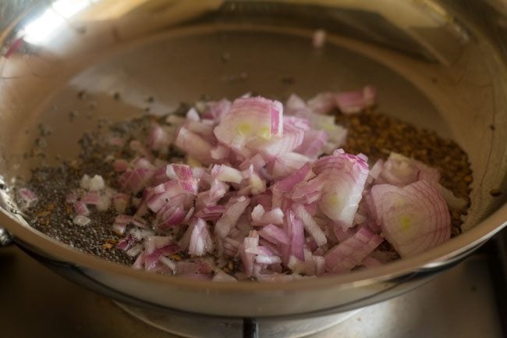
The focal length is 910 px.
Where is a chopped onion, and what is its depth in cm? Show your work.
Location: (412, 216)
Opposite edges: (372, 187), (444, 240)
Apparent span = √((444 - 372)² + (240 - 187)²) = 89 px
Real span ≈ 3.1 cm
Depth = focal length × real span / apparent span = 910 × 3.1 / 89 = 31.7 cm
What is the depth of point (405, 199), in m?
0.316
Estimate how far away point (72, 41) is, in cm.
38.7
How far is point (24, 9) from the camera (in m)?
0.366
